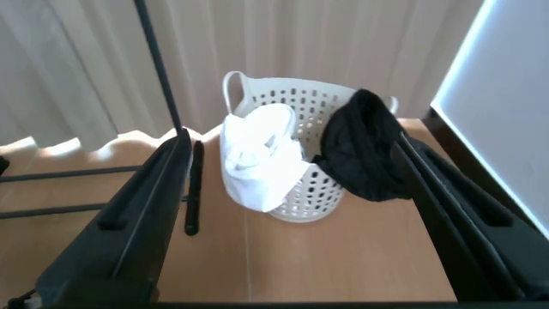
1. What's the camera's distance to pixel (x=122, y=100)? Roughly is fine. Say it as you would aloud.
one hundred four centimetres
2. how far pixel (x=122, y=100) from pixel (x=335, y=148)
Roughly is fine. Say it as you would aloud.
eighty-four centimetres
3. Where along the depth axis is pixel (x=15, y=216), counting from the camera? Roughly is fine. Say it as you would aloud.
eighty-nine centimetres
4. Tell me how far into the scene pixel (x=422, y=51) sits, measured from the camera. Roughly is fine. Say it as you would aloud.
one hundred one centimetres
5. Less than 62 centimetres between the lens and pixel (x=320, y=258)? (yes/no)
no
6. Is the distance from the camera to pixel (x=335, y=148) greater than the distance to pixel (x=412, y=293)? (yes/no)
no
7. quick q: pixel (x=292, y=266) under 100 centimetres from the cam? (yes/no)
yes
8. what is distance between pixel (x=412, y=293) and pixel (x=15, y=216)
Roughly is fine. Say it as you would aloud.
one hundred twenty-three centimetres
